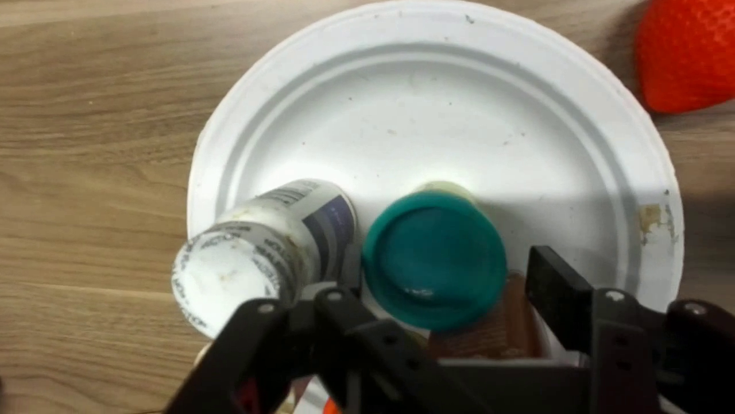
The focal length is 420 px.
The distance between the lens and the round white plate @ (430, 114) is 19cm.
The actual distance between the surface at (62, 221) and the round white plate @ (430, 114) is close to 23cm.
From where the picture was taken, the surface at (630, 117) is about 15cm away.
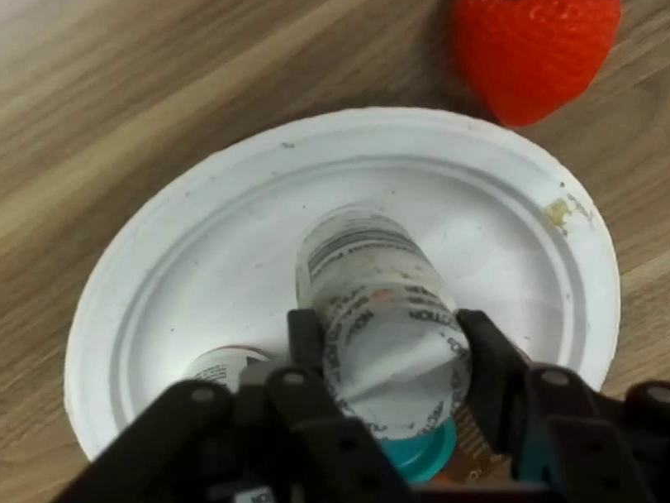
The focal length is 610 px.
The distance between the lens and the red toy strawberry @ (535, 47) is 17cm.
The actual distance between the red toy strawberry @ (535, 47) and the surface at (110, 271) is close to 15cm.
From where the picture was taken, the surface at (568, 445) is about 10cm away.
